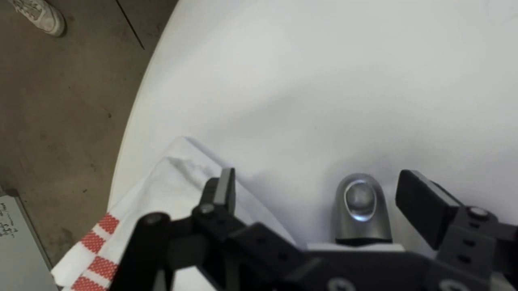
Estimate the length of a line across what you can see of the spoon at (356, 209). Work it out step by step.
Actual size: about 2.9 cm
Opposite edges: (332, 211), (386, 207)
Size in pixels = sqrt((386 - 332)^2 + (211 - 207)^2) = 54 px
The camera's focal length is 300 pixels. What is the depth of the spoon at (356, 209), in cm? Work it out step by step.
Depth = focal length * actual size / size in pixels = 300 * 2.9 / 54 = 16.1 cm
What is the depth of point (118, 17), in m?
1.104
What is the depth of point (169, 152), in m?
0.216
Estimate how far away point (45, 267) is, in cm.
133.4
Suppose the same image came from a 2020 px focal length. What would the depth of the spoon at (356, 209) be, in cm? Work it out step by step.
Depth = focal length * actual size / size in pixels = 2020 * 2.9 / 54 = 108.5 cm
